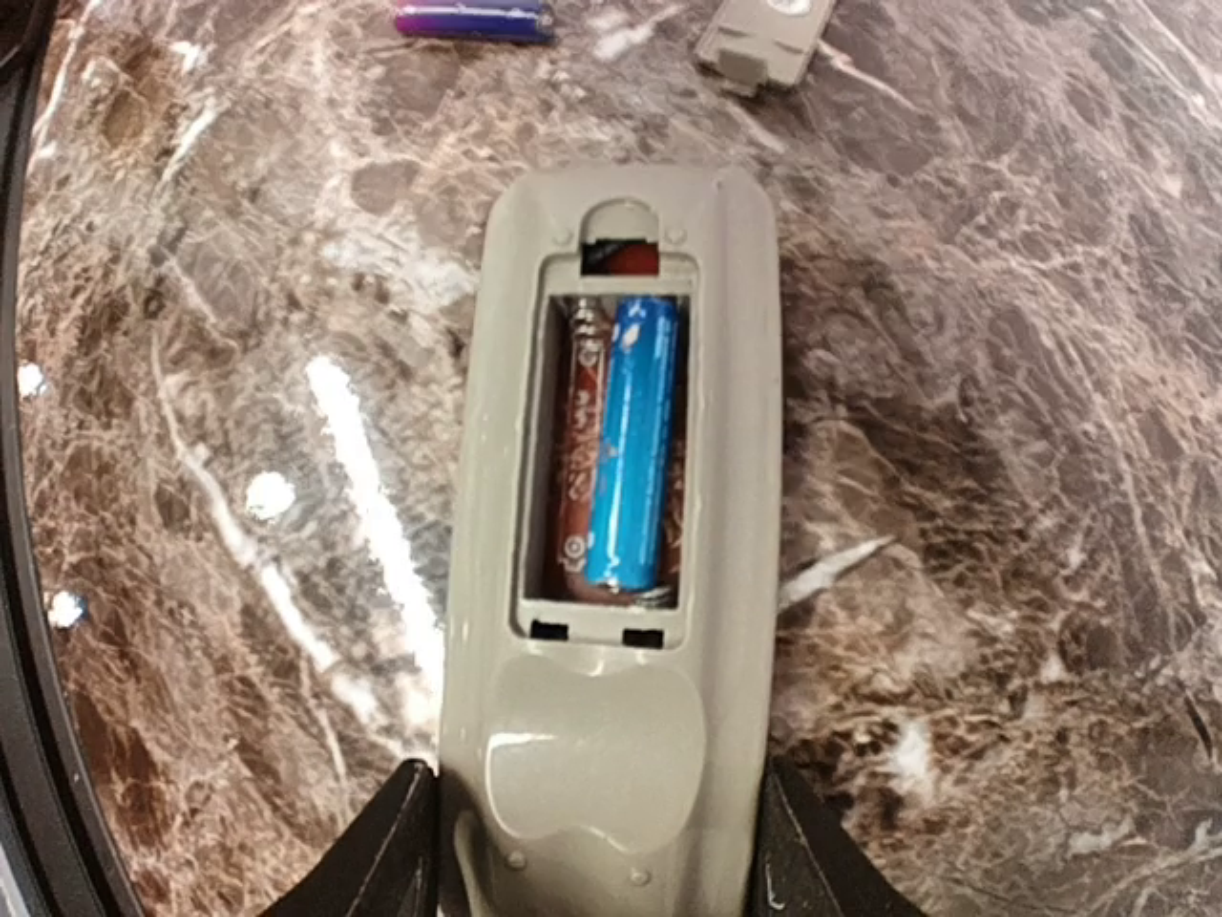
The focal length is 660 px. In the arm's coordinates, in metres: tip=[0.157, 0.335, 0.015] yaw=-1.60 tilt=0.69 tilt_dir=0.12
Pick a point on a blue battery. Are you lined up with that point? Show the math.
Blue battery: at (631, 482)
Going straight down, the gripper lands at: (595, 792)
Offset right in the image: about 0.007 m
Offset up in the image: about 0.046 m
Image right, in the arm's axes = (cos(yaw), sin(yaw)) = (cos(-1.60), sin(-1.60)) = (-0.029, -1.000)
Image up, in the arm's axes = (-sin(yaw), cos(yaw)) = (1.000, -0.029)
Move = offset right * image right + offset up * image up = 0.007 * (-0.029, -1.000) + 0.046 * (1.000, -0.029) = (0.046, -0.008) m
Goal = tip + move = (0.157, 0.335) + (0.046, -0.008) = (0.203, 0.327) m
Distance to move = sqrt(0.046^2 + (-0.008)^2) = 0.047 m
Lined up (within 0.02 m)? 0.047 >= 0.02, so no
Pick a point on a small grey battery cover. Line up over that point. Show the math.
Small grey battery cover: at (757, 42)
Going straight down, the gripper lands at: (595, 792)
Offset right in the image: about 0.038 m
Offset up in the image: about 0.150 m
Image right, in the arm's axes = (cos(yaw), sin(yaw)) = (cos(-1.60), sin(-1.60)) = (-0.029, -1.000)
Image up, in the arm's axes = (-sin(yaw), cos(yaw)) = (1.000, -0.029)
Move = offset right * image right + offset up * image up = 0.038 * (-0.029, -1.000) + 0.150 * (1.000, -0.029) = (0.149, -0.042) m
Goal = tip + move = (0.157, 0.335) + (0.149, -0.042) = (0.306, 0.293) m
Distance to move = sqrt(0.149^2 + (-0.042)^2) = 0.155 m
Lined up before moving (within 0.02 m)? 0.155 >= 0.02, so no
